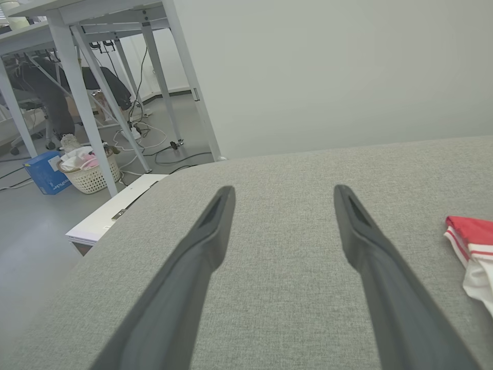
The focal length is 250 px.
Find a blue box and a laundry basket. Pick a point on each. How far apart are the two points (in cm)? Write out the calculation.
Blue box: pixel (51, 180), depth ≈ 137.9 cm
Laundry basket: pixel (88, 180), depth ≈ 125.7 cm
Difference in the image plane ≈ 31.4 cm
Depth difference = 137.9 - 125.7 = 12.2 cm
Straight-line distance = √(difference in the image plane² + depth difference²) = √(31.4² + 12.2²) = 33.7 cm
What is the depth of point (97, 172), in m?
1.264
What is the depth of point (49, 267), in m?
0.923
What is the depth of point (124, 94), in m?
2.156
